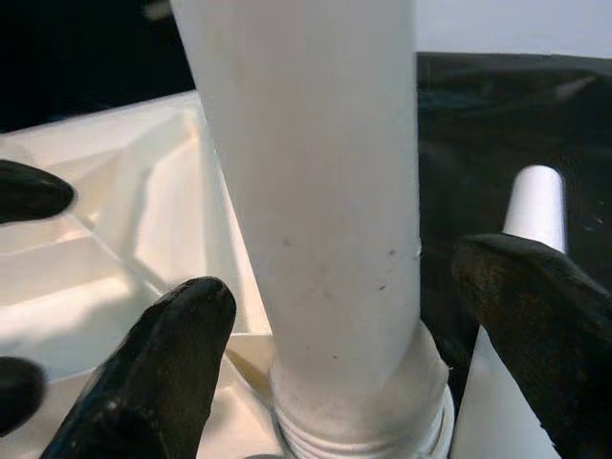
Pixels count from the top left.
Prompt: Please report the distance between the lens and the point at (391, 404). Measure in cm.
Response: 10.3

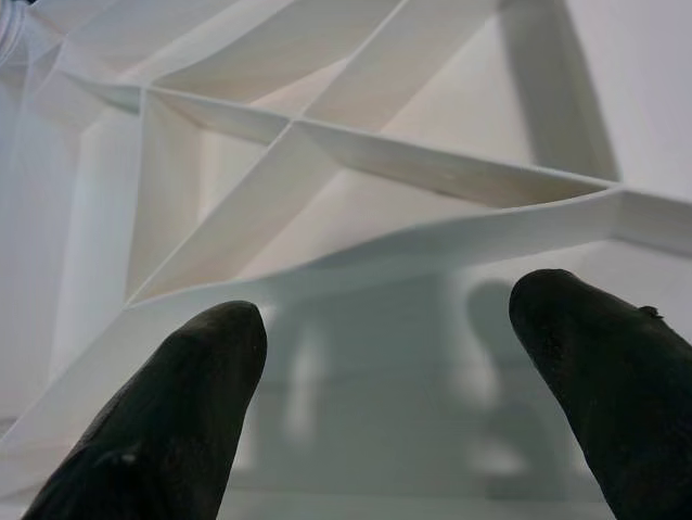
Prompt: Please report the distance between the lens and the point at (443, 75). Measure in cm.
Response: 16.6

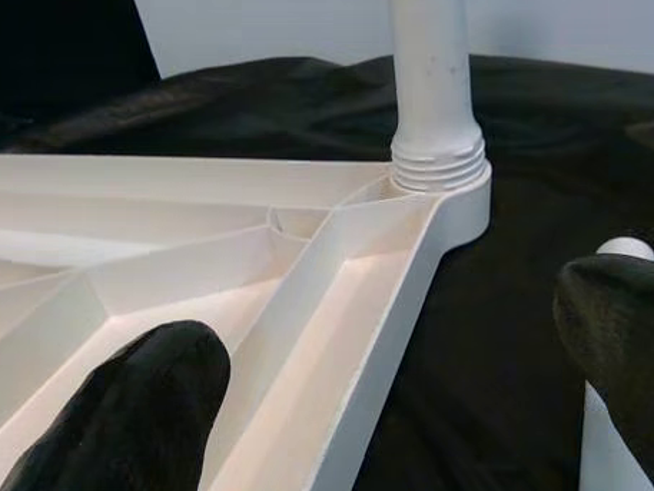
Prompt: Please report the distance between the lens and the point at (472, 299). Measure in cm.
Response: 28.6

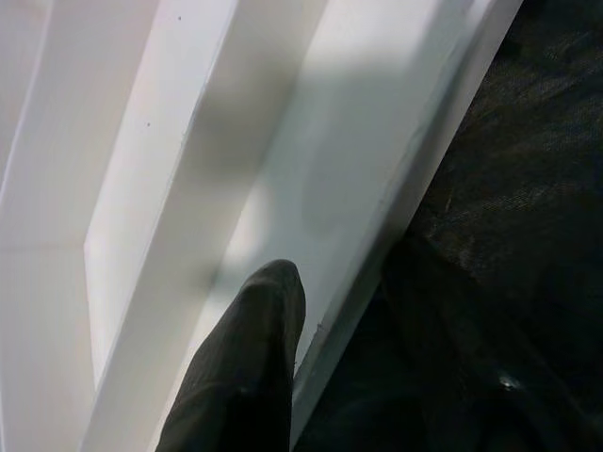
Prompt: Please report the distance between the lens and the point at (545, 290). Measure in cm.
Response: 9.1

